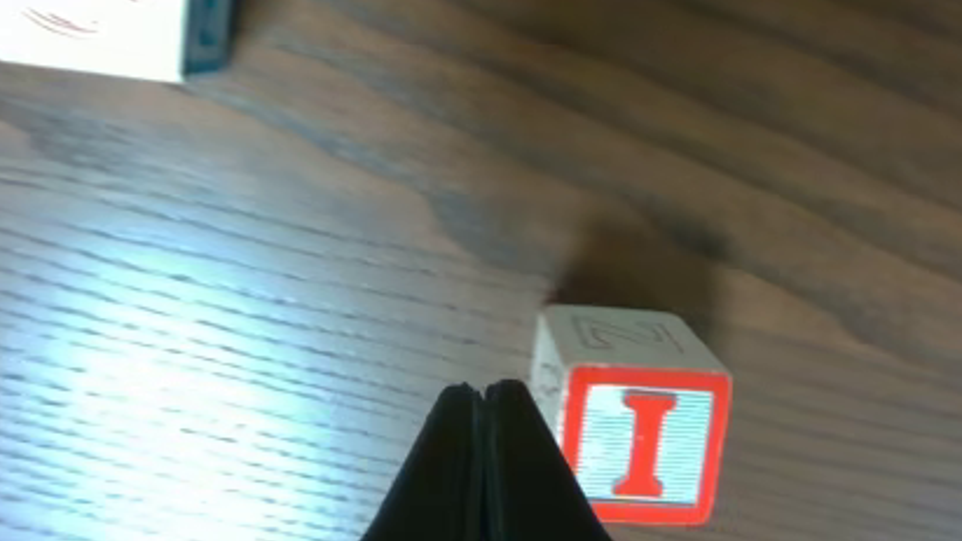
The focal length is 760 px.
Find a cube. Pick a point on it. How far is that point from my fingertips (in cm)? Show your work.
Where the fingertips would meet: pixel (471, 442), depth ≈ 9.5 cm
Cube: pixel (633, 380), depth ≈ 13.2 cm
Ahead = object depth − fingertip depth = 13.2 − 9.5 = 3.7 cm
Right of the fingertips ≈ 2.8 cm
Down from the fingertips ≈ 0.3 cm
Total distance = √(ahead² + right² + down²) = √(3.7² + 2.8² + 0.3²) = 4.6 cm
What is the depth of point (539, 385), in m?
0.154
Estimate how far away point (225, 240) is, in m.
0.154
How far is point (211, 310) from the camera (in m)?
0.156
